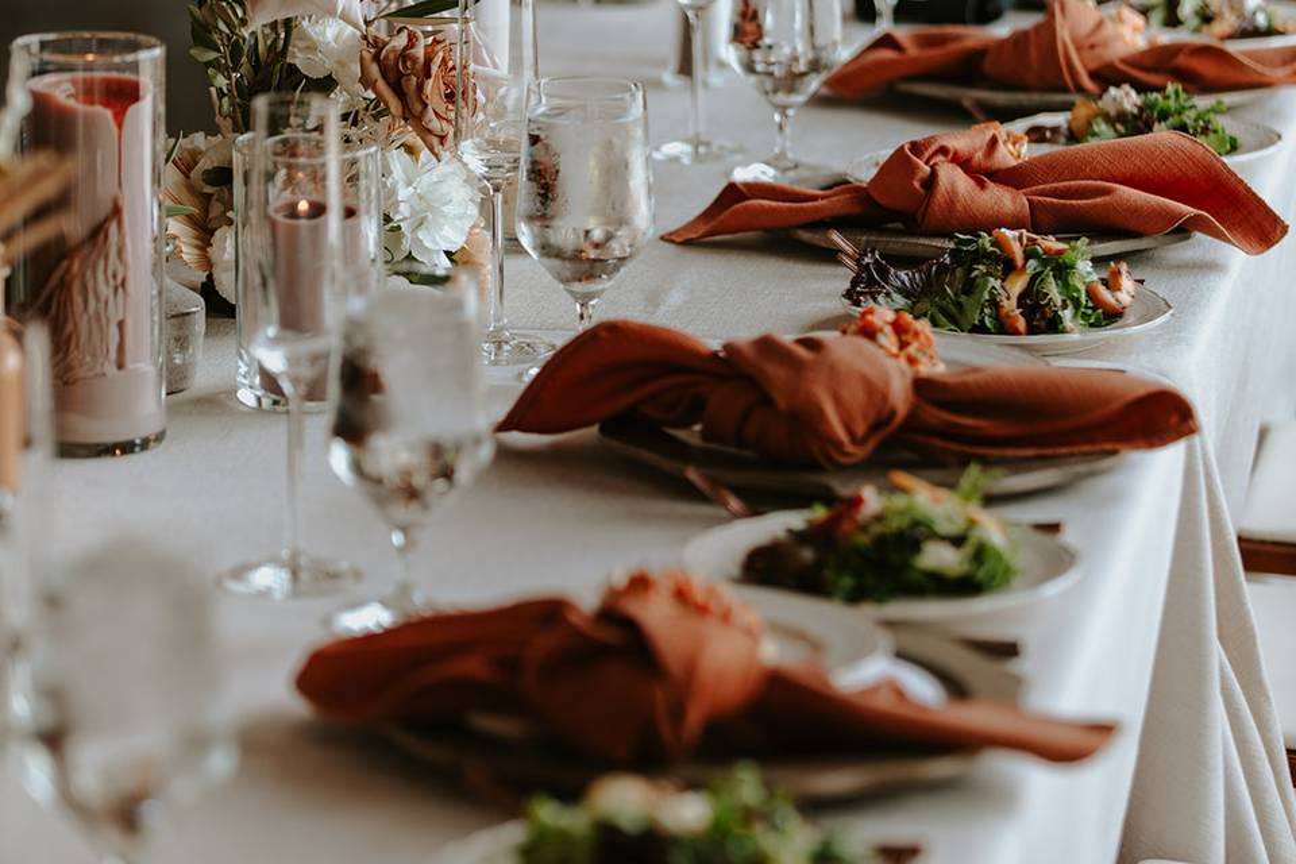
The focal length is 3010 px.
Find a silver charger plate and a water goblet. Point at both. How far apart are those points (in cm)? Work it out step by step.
Silver charger plate: at (778, 772), depth: about 130.9 cm
Water goblet: at (409, 420), depth: about 141.6 cm
Offset across the image: about 22.8 cm
Depth offset = 141.6 - 130.9 = 10.7 cm
Straight-line distance = sqrt(offset across the image^2 + depth offset^2) = sqrt(22.8^2 + 10.7^2) = 25.2 cm
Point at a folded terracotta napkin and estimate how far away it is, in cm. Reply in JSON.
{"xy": [648, 682], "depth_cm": 131.0}
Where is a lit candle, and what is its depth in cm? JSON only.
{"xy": [300, 263], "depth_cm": 165.2}
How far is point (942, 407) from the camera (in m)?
1.73
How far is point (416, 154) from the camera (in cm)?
207.4
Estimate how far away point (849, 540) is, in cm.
152.1
